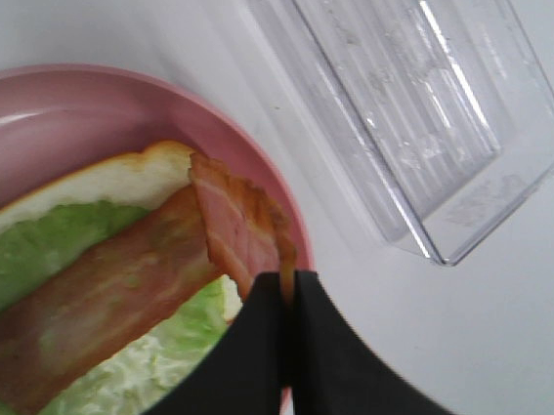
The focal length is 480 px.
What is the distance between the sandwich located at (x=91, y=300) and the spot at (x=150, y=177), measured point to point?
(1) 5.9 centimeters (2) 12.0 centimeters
(1) 5.9 centimeters

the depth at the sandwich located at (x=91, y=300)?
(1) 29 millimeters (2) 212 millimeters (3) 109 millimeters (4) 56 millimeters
(2) 212 millimeters

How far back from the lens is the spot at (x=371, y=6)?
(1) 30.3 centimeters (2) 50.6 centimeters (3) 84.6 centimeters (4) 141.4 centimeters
(1) 30.3 centimeters

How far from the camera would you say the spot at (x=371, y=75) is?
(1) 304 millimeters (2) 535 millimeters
(1) 304 millimeters

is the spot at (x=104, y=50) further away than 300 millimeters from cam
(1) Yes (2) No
(2) No

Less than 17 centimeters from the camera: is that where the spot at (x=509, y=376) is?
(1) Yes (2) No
(2) No

